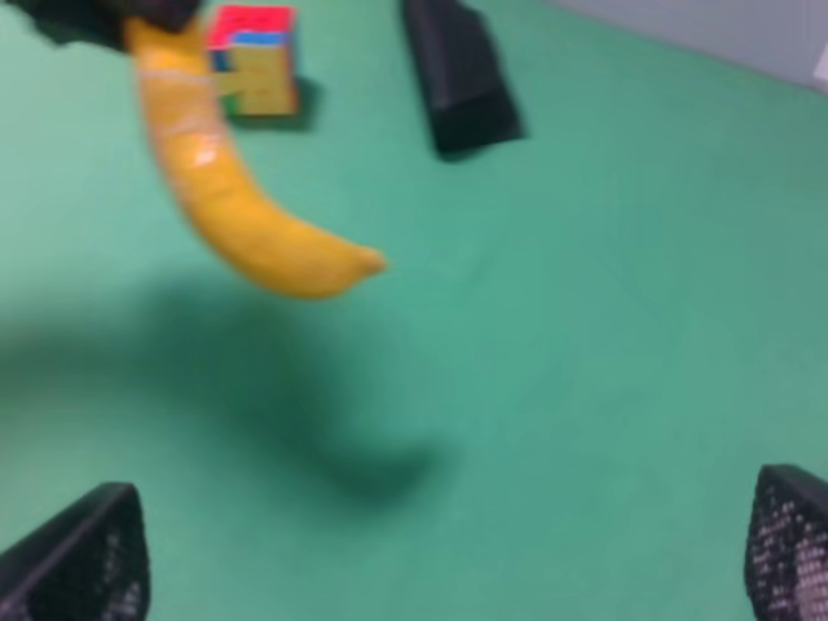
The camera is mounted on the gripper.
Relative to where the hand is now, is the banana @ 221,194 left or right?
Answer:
left
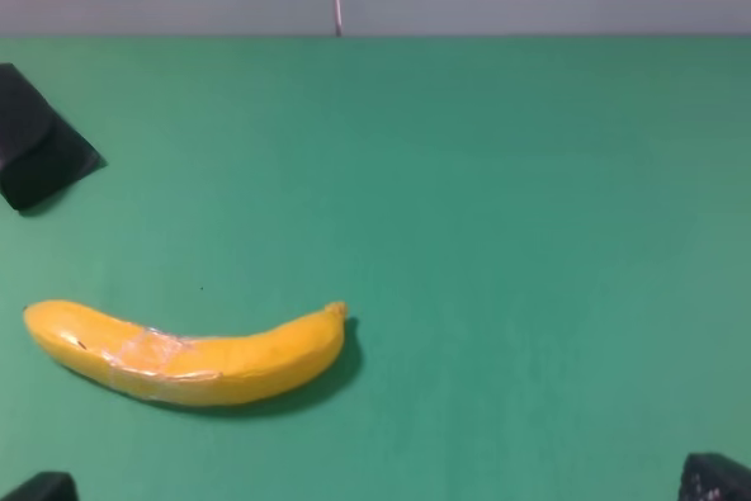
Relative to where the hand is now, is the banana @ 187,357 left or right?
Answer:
left
